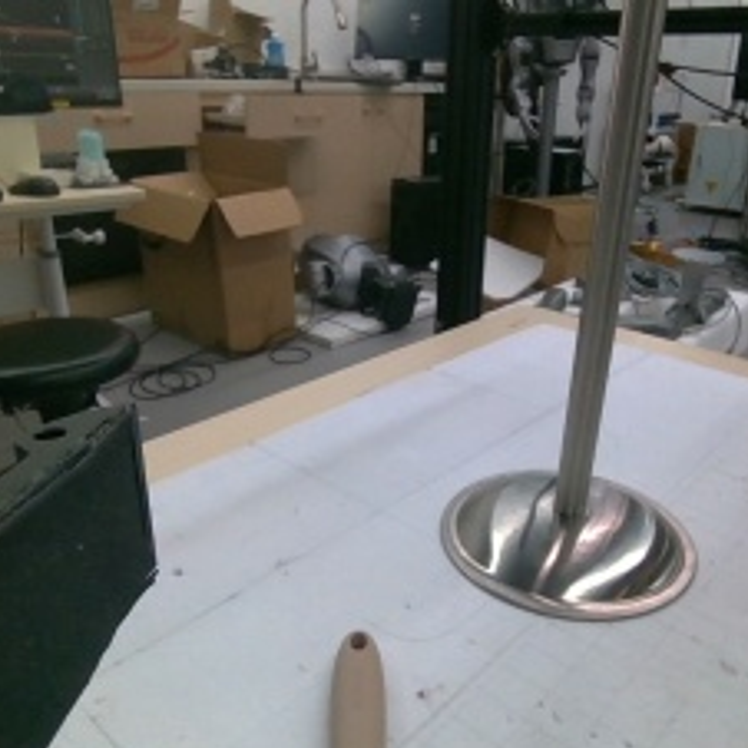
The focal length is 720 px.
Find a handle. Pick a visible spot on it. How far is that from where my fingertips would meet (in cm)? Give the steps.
Where the fingertips would meet: at (475, 444), depth ≈ 11.4 cm
Handle: at (359, 683), depth ≈ 30.6 cm
Ahead = object depth − fingertip depth = 30.6 − 11.4 = 19.2 cm
Right of the fingertips ≈ -3.3 cm
Down from the fingertips ≈ 11.5 cm
Total distance = √(ahead² + right² + down²) = √(19.2² + (-3.3)² + 11.5²) = 22.6 cm
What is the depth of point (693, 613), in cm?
37.2
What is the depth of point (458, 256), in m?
1.632
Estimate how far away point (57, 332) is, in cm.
131.5
